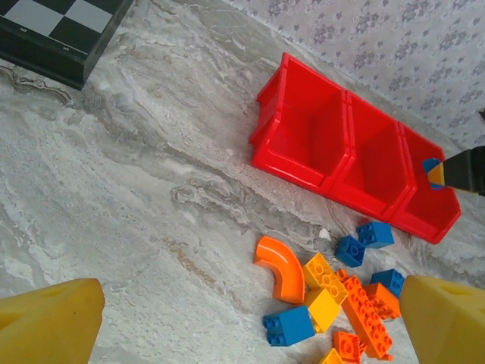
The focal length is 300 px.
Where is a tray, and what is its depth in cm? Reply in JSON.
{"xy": [295, 163], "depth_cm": 39.5}
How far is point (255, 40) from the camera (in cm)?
56.0
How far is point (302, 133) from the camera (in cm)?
49.9
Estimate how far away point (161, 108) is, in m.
0.388
